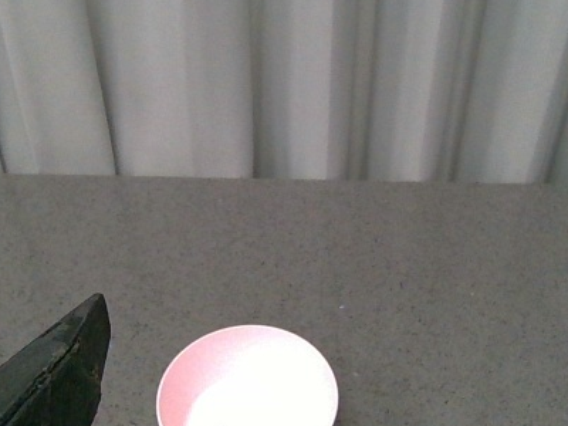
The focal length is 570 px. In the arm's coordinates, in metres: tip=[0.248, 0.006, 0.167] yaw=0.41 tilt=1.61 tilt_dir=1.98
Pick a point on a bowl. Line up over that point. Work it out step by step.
Bowl: at (247, 409)
Spot straight below the gripper: below the picture
Error right in the picture ≈ -0.040 m
Error up in the picture ≈ 0.211 m
Picture right, in the arm's axes = (cos(yaw), sin(yaw)) = (cos(0.41), sin(0.41)) = (0.917, 0.399)
Picture up, in the arm's axes = (-sin(yaw), cos(yaw)) = (-0.399, 0.917)
Move = error right * picture right + error up * picture up = -0.040 * (0.917, 0.399) + 0.211 * (-0.399, 0.917) = (-0.121, 0.178) m
Target = tip + move = (0.248, 0.006) + (-0.121, 0.178) = (0.127, 0.184) m
Length of the move = sqrt((-0.121)^2 + 0.178^2) = 0.215 m
Lined up to begin with (within 0.02 m)? 0.215 >= 0.02, so no
